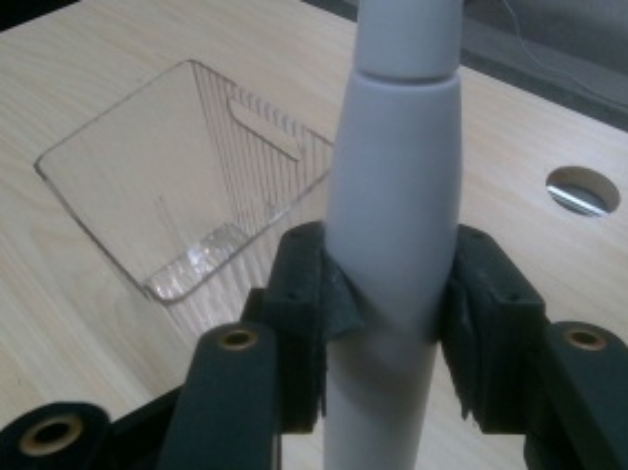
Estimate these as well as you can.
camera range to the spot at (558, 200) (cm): 33
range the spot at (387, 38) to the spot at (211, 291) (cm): 12
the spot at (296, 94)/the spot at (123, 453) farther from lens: spot at (296, 94)
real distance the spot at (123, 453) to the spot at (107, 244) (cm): 22
